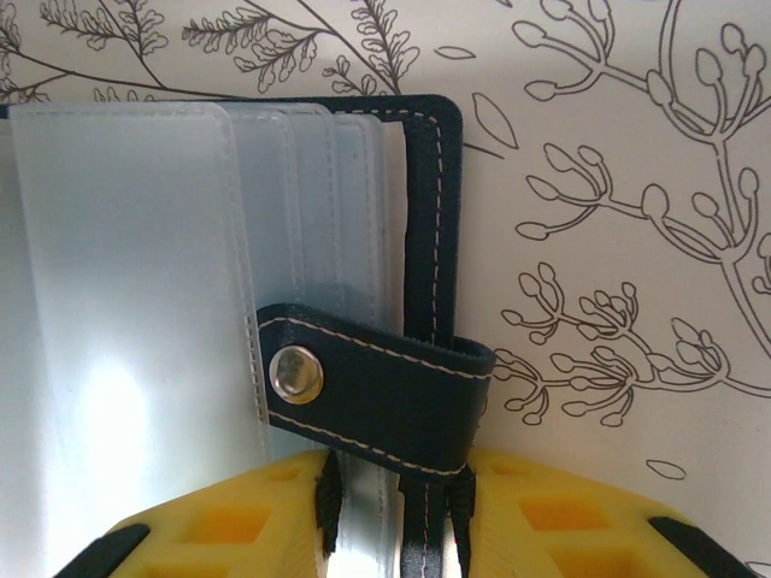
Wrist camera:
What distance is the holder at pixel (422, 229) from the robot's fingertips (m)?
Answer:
~0.048 m
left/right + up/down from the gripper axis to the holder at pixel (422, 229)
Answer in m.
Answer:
right by 0.004 m; up by 0.047 m
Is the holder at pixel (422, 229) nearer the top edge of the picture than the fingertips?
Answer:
yes
